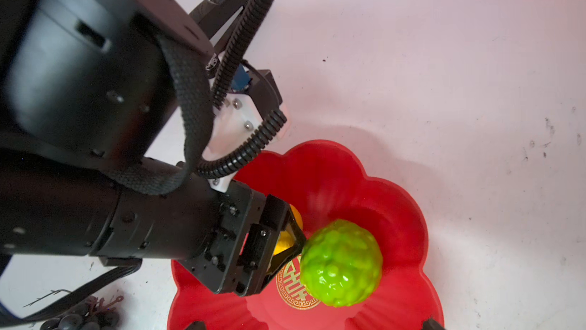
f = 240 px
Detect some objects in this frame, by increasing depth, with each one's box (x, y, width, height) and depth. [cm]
1. green bumpy fruit: [300, 219, 83, 88], 19.4 cm
2. yellow fruit: [273, 204, 30, 51], 21.1 cm

